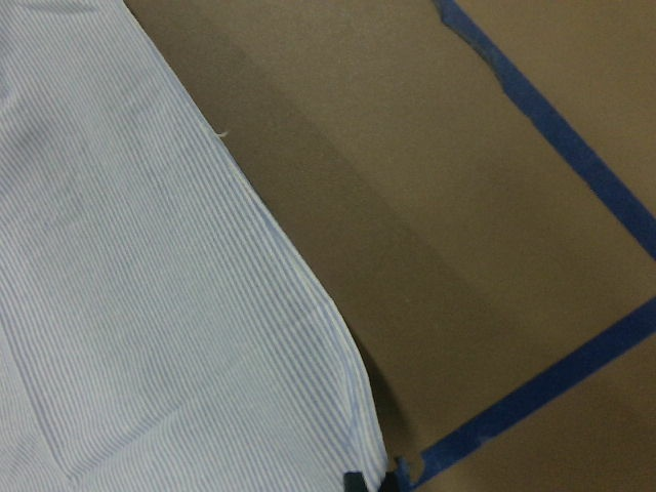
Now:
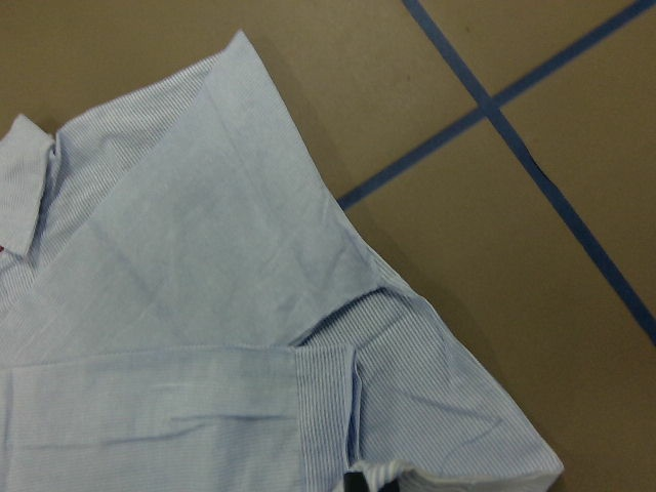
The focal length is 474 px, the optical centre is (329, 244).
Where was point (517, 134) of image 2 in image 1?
out of view
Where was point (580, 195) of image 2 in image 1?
out of view
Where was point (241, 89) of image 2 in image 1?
out of view
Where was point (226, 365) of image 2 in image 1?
out of view
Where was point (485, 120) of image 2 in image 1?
out of view
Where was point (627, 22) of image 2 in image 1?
out of view
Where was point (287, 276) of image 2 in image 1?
out of view
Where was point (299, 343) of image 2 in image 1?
out of view
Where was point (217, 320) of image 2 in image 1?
out of view
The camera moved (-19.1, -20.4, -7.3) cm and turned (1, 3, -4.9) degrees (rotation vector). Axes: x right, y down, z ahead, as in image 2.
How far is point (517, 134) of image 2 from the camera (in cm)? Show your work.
In image 1: out of view, so can't triangulate
Depth ≈ 33.1 cm
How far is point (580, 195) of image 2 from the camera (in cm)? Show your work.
In image 1: out of view, so can't triangulate
Depth ≈ 31.7 cm
